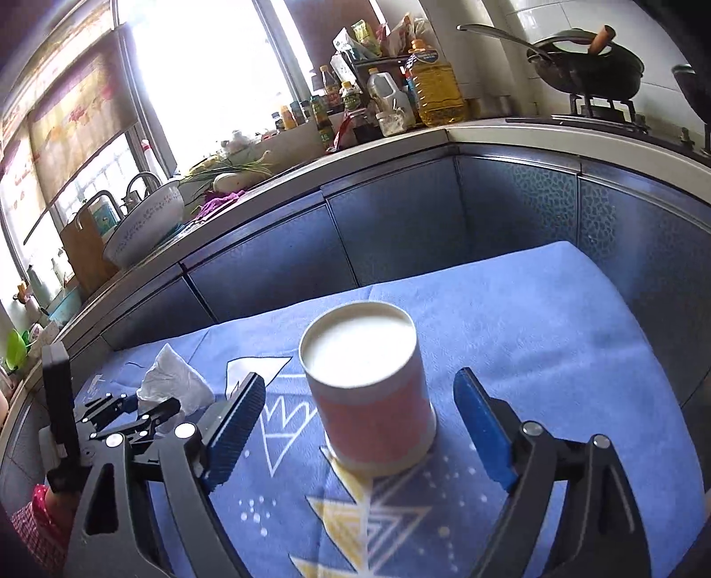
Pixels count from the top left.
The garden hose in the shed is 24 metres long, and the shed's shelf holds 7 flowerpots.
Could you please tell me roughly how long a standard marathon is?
A standard marathon is about 42.2 kilometres long.
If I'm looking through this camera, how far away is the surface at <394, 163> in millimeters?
615 millimetres.
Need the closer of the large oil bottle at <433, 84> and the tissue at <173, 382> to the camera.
The tissue.
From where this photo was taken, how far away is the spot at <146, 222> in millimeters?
545 millimetres.
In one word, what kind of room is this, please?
Kitchen
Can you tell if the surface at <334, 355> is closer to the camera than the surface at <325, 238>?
Yes.
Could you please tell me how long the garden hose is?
The garden hose is 24 metres long.
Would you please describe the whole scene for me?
A pink and white cylindrical object stands on a blue patterned cloth, between the dark jaws of a gripper. Another gripper is at the left, near a crumpled white item. Behind them, a long counter with dark cabinets runs beneath bright windows and holds bottles, cookware and other household items.
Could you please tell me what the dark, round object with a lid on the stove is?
A wok
